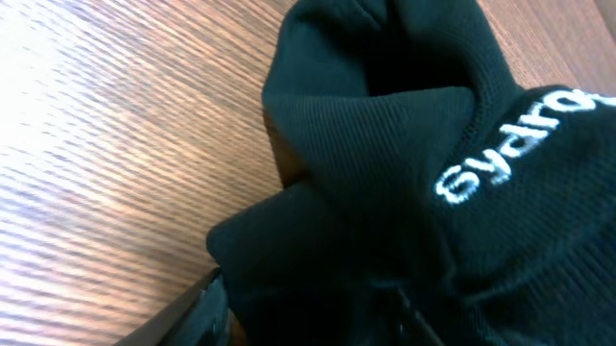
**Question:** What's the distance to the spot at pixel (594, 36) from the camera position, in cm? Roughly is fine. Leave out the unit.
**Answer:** 30

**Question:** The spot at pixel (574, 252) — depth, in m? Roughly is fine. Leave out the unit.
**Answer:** 0.07

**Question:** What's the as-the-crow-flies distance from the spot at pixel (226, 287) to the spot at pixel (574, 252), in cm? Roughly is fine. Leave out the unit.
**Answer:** 9

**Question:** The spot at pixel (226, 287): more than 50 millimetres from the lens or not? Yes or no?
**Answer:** Yes

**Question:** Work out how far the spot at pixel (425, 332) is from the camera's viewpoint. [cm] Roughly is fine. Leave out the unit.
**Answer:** 6

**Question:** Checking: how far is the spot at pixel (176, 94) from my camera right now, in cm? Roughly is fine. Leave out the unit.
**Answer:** 10

